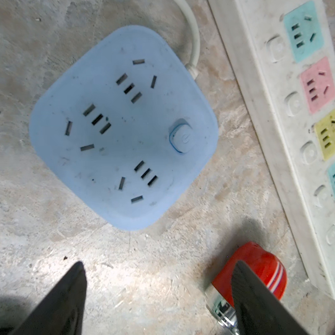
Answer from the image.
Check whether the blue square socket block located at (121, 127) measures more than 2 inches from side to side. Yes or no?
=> Yes.
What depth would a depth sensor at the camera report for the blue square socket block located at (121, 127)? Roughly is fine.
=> About 5 inches.
